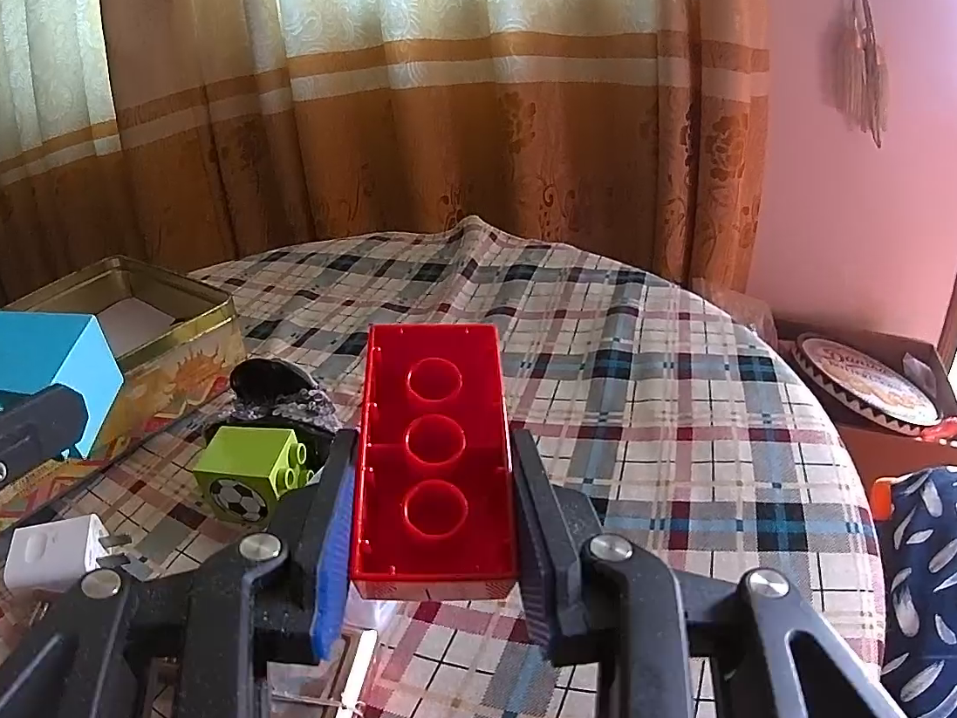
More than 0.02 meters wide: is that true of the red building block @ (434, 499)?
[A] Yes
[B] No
A
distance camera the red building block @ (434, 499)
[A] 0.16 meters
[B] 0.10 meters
B
